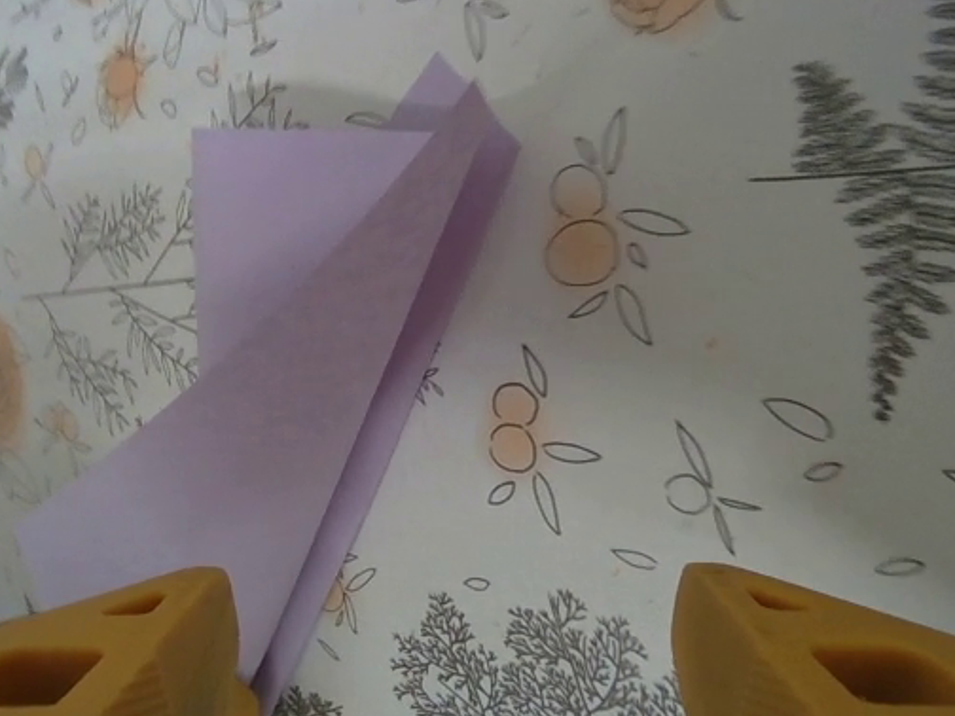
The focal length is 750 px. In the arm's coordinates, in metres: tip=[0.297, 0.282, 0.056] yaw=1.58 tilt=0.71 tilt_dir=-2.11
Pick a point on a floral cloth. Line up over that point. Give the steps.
Floral cloth: at (749, 338)
Going straight down, the gripper lands at: (597, 512)
Gap right in the picture ≈ 0.023 m
Gap up in the picture ≈ 0.032 m
Picture right, in the arm's axes = (cos(yaw), sin(yaw)) = (cos(1.58), sin(1.58)) = (-0.009, 1.000)
Picture up, in the arm's axes = (-sin(yaw), cos(yaw)) = (-1.000, -0.009)
Move = gap right · picture right + gap up · picture up = 0.023 · (-0.009, 1.000) + 0.032 · (-1.000, -0.009) = (-0.032, 0.023) m
Goal = tip + move = (0.297, 0.282) + (-0.032, 0.023) = (0.265, 0.305) m
Length of the move = √((-0.032)² + 0.023²) = 0.039 m
Already lined up (within 0.02 m)? 0.039 ≥ 0.02, so no
